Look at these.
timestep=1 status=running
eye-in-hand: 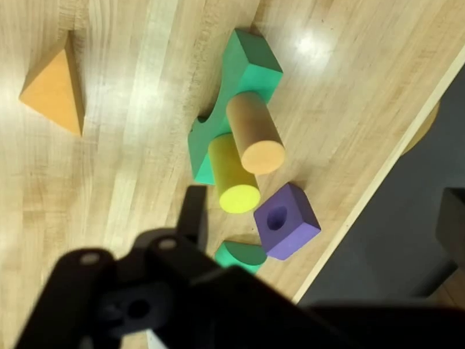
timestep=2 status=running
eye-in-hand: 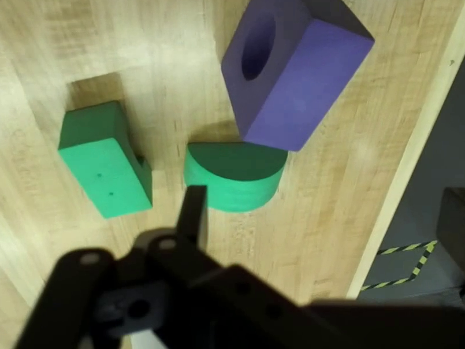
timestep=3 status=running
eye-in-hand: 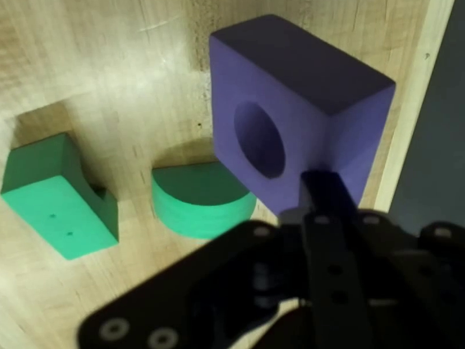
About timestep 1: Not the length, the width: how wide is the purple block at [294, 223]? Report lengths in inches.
approx. 3.5 inches
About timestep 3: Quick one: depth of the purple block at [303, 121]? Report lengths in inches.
approx. 6.2 inches
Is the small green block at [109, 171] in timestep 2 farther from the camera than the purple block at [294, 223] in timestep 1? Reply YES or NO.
NO
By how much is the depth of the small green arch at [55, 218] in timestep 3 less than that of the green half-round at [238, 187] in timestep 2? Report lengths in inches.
2.0 inches
